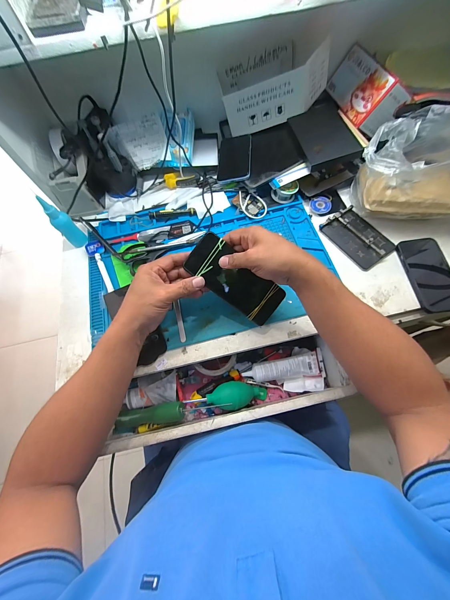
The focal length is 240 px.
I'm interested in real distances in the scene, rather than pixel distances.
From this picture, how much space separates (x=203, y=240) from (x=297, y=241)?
22.0 centimetres

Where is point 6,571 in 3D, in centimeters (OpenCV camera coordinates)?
(-18.7, 23.3, 20.4)

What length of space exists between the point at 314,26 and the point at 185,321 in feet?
2.225

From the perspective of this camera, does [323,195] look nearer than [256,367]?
No

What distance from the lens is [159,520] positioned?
0.791ft

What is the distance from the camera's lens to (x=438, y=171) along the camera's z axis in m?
0.403

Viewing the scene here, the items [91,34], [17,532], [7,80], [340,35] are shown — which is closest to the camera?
[17,532]

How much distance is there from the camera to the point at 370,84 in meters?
0.516

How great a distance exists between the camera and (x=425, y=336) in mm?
776

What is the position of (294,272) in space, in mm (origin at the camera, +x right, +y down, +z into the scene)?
(93, -37, 319)

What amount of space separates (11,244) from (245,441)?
1859 mm

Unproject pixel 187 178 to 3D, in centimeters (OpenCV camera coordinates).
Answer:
(-8.7, -28.4, 55.7)

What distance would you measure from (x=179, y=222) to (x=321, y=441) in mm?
545

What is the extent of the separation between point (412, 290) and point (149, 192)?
59.7 cm

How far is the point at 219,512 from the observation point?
24.1 centimetres

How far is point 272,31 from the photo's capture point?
0.500 metres

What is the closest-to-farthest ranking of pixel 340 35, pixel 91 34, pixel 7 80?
pixel 91 34 < pixel 7 80 < pixel 340 35

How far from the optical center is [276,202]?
53.1cm

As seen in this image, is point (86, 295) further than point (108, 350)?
Yes

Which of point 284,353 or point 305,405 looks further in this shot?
point 284,353

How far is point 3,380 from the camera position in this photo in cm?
117.5

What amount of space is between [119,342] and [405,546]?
1.153 feet

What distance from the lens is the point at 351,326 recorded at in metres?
0.300
